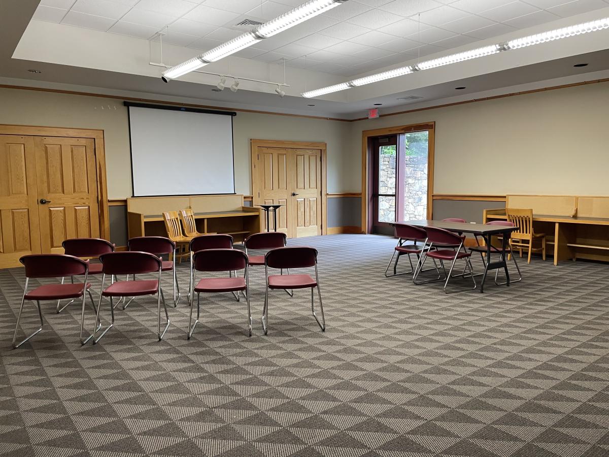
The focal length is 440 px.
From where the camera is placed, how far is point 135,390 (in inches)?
119

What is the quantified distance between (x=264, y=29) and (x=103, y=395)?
4438 millimetres

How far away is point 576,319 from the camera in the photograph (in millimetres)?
4523

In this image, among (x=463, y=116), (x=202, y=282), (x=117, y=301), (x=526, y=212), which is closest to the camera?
(x=202, y=282)

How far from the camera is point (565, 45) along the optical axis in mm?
6578

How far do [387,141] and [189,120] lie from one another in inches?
199

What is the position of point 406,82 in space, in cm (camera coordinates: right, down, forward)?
(204, -291, 886)

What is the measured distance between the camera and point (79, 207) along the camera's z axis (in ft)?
27.7

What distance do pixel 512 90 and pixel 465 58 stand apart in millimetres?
2710

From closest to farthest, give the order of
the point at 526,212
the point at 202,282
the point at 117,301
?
the point at 202,282 < the point at 117,301 < the point at 526,212

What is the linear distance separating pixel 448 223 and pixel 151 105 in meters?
6.22

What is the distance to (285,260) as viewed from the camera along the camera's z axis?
4.12 m

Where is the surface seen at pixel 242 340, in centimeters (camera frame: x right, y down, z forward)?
(-56, 100, 397)

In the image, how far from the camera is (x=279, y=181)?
36.6ft

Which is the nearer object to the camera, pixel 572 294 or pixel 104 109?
pixel 572 294

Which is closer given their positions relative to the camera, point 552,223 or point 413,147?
point 552,223

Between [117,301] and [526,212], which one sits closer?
[117,301]

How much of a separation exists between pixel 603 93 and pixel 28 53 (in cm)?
917

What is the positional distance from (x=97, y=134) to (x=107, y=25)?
244 cm

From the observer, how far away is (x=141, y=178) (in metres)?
9.02

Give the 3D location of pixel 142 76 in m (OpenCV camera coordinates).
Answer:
(-2.71, -2.55, 7.46)

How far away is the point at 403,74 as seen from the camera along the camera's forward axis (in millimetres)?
7629

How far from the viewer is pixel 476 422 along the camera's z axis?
101 inches
